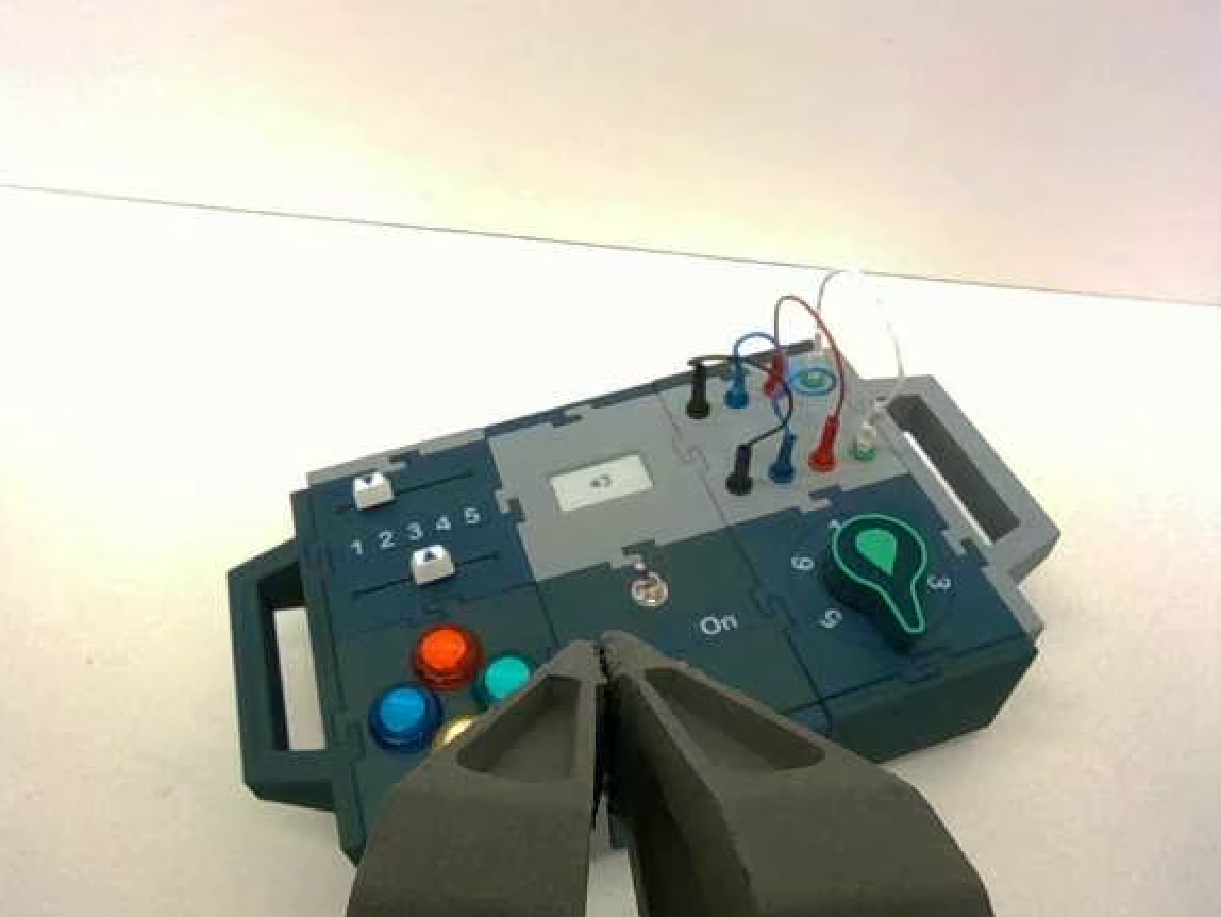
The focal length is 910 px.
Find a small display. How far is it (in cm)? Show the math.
Position in the image: (607, 479)
Edges: (555, 495), (646, 470)
Apparent span = sqrt((646 - 555)**2 + (495 - 470)**2) = 94 px
Actual span ~ 4.9 cm
Depth = focal length * actual span / apparent span = 910 * 4.9 / 94 = 47.4 cm
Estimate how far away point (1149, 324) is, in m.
0.642
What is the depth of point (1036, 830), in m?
0.432
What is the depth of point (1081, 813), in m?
0.436
